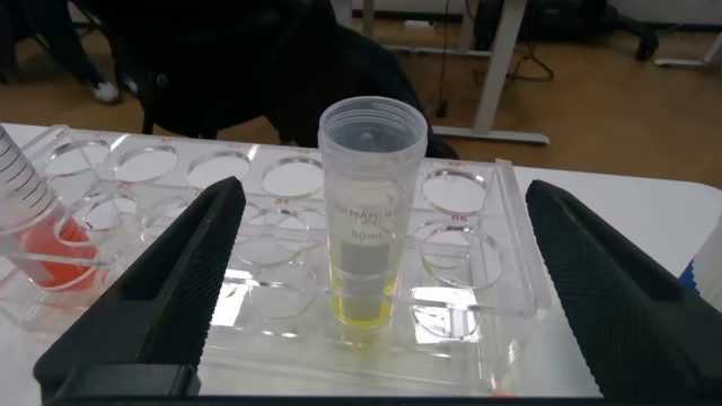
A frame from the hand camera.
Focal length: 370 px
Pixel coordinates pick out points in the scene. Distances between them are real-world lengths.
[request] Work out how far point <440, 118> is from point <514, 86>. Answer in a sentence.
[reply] It comes to 57 cm.
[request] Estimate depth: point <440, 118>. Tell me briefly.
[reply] Approximately 173 cm.
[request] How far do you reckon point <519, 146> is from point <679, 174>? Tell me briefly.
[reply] About 61 cm.
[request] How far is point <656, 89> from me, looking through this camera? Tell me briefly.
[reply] Somewhere near 195 cm.
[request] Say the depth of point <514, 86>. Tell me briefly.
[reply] Close to 197 cm.
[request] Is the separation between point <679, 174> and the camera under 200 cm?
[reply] yes
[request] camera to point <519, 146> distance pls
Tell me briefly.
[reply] Close to 156 cm.
